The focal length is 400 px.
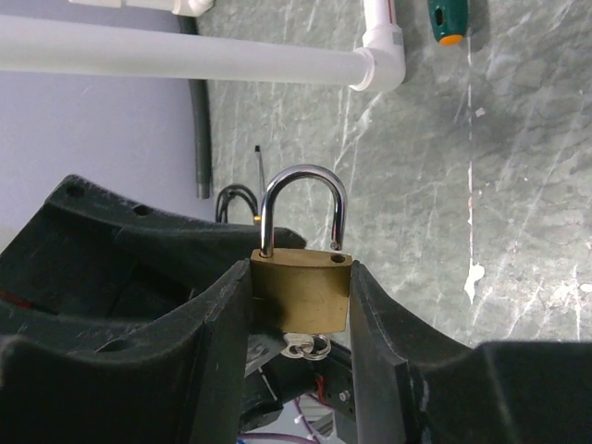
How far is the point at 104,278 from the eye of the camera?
192 mm

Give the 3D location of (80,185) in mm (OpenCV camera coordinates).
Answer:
(-104, -18, 199)

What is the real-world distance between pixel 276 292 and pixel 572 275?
224 millimetres

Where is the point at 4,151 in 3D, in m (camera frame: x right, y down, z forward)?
(-0.404, -0.098, 0.572)

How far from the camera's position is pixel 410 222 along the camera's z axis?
0.366m

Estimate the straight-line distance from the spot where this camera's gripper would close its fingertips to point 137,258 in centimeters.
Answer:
9.4

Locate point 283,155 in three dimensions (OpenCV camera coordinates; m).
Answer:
(-0.015, -0.085, 0.518)

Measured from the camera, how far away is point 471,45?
0.950ft

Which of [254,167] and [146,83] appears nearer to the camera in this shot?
[254,167]

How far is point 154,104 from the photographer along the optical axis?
0.674 metres

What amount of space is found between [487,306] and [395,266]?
98mm

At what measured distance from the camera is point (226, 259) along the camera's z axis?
0.186m

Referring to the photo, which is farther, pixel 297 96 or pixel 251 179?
pixel 251 179

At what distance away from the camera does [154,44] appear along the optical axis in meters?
0.225

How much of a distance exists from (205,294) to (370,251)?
1.057 ft

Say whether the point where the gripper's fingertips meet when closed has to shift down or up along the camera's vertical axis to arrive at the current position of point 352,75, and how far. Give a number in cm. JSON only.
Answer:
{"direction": "up", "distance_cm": 13.1}

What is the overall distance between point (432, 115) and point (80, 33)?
252 mm

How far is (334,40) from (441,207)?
205 millimetres

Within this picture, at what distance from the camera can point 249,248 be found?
0.582ft

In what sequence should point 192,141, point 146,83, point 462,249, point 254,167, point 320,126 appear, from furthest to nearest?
point 192,141
point 146,83
point 254,167
point 320,126
point 462,249

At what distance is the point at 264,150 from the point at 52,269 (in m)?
0.394

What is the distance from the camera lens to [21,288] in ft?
0.570

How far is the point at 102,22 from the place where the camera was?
620 millimetres

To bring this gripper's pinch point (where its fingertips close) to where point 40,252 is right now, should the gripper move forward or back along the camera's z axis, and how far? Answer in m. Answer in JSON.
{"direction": "forward", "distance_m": 0.034}

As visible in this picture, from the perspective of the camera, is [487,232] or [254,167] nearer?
[487,232]

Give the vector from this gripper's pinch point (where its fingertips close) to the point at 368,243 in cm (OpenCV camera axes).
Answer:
(7.4, 0.5, 26.7)

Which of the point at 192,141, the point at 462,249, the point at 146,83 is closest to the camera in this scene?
the point at 462,249
